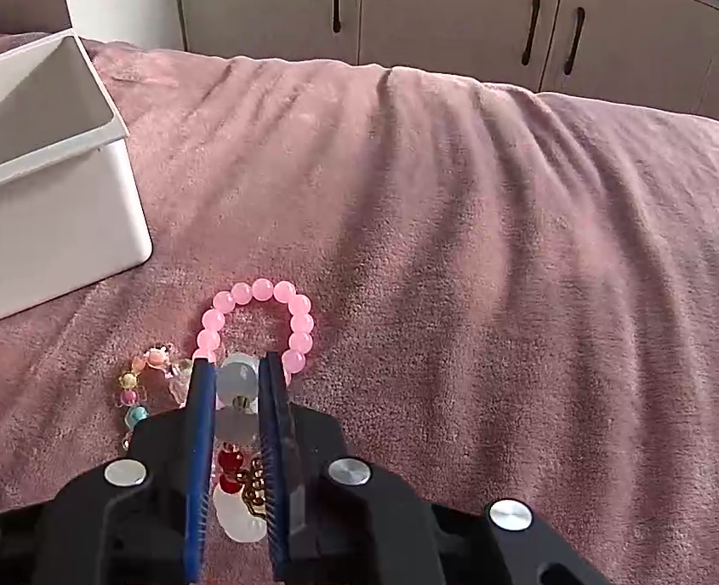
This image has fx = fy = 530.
Question: Depth to the surface at 178,559, please. Measure in cm.
Answer: Around 6.8cm.

Question: Find the depth of the surface at 307,433. Measure in cm.
Answer: Around 9.5cm.

Question: What depth would a depth sensor at the camera report for the surface at 499,482? Measure in cm.
Answer: Around 21.1cm.

Question: What's the camera's distance to the surface at 657,216? Measure in cm.
Answer: Around 31.9cm.

Question: need distance the surface at 198,271 to the surface at 657,216
Measure in cm.
Answer: Around 30.4cm.

Question: I want to know how far the surface at 263,285 is from the camera. Measure in cm.
Answer: Around 28.6cm.

Question: Is the surface at 626,193 in front of the surface at 198,271, as seen from the camera?
Answer: No.

